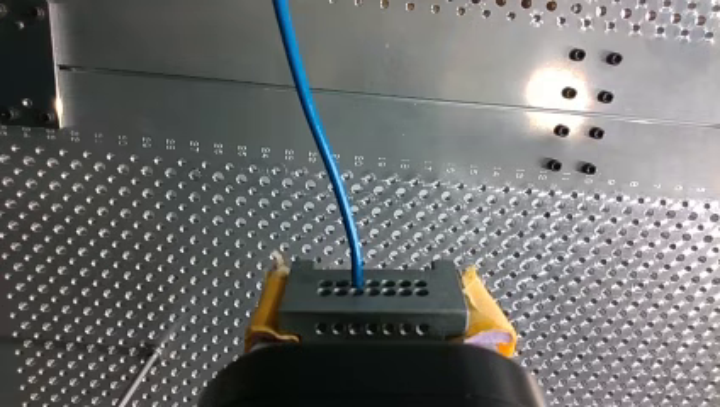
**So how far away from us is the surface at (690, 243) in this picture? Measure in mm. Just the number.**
464

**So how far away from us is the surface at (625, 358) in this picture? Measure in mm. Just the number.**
501

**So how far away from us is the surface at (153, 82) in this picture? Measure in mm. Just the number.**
418

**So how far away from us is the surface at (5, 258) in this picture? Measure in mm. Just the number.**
465

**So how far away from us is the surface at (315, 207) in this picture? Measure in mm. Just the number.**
451

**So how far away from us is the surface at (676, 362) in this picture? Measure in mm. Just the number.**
503

